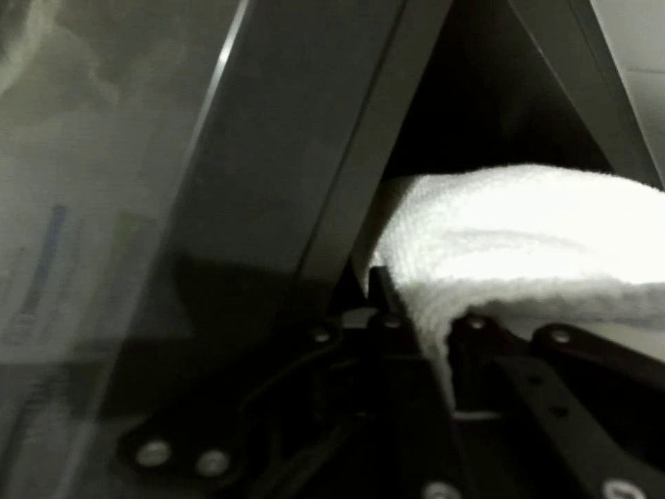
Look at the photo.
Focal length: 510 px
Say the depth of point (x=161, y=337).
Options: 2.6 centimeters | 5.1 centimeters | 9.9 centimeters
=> 9.9 centimeters
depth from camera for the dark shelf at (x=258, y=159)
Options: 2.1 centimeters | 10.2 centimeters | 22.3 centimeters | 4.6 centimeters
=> 10.2 centimeters
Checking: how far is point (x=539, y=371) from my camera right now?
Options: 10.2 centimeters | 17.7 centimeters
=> 10.2 centimeters
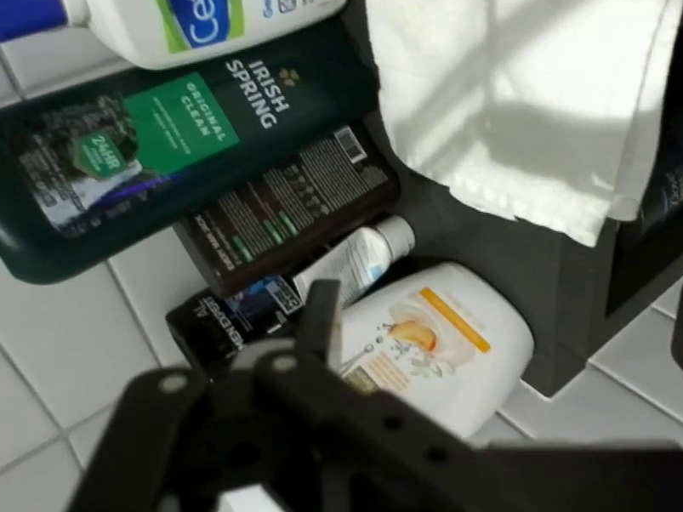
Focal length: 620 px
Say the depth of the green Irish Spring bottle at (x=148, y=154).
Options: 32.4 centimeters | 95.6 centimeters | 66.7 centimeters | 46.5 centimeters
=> 32.4 centimeters
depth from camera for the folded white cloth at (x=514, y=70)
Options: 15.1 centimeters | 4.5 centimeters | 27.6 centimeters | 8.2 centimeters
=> 27.6 centimeters
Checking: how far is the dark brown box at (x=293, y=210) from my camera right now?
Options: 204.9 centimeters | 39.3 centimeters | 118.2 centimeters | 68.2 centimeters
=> 39.3 centimeters
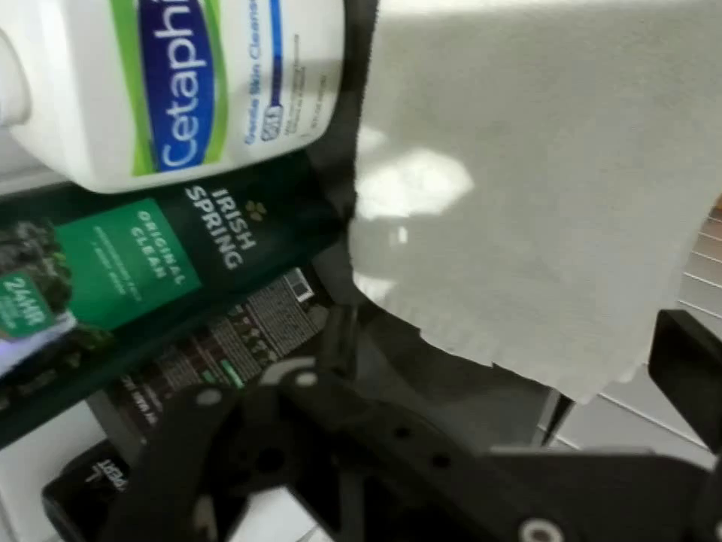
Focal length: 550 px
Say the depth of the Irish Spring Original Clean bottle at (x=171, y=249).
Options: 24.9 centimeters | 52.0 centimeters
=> 24.9 centimeters
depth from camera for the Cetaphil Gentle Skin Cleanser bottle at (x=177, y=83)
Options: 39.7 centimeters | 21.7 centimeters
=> 21.7 centimeters
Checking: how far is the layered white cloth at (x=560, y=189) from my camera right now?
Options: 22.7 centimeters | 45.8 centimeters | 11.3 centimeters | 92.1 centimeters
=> 22.7 centimeters
